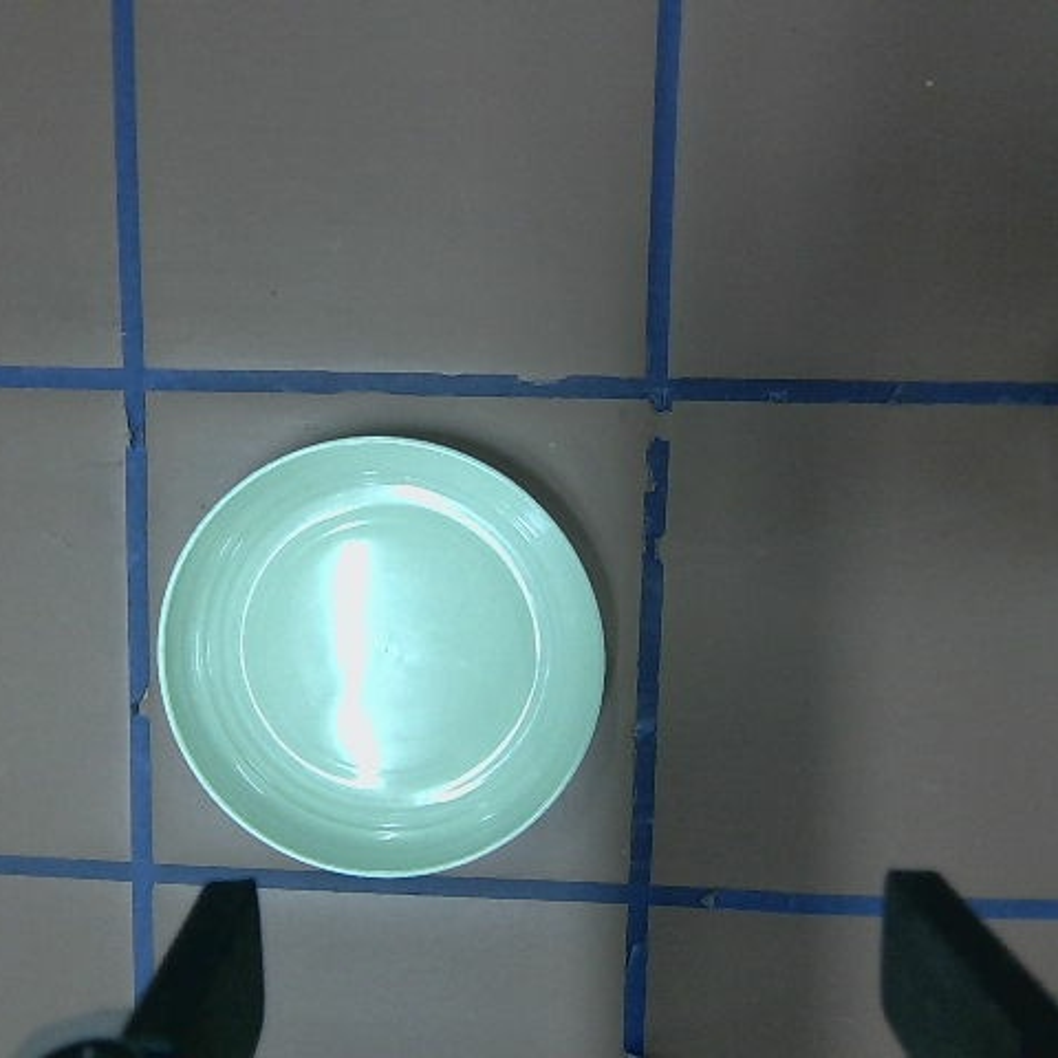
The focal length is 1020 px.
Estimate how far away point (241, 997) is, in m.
0.138
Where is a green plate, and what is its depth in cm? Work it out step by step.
Location: (382, 653)
Opposite edges: (159, 656), (605, 656)
Apparent span = 605 − 159 = 446 px
Real span ≈ 20.7 cm
Depth = focal length × real span ÷ apparent span = 1020 × 20.7 ÷ 446 = 47.3 cm
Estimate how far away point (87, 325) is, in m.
0.475
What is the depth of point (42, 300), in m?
0.474
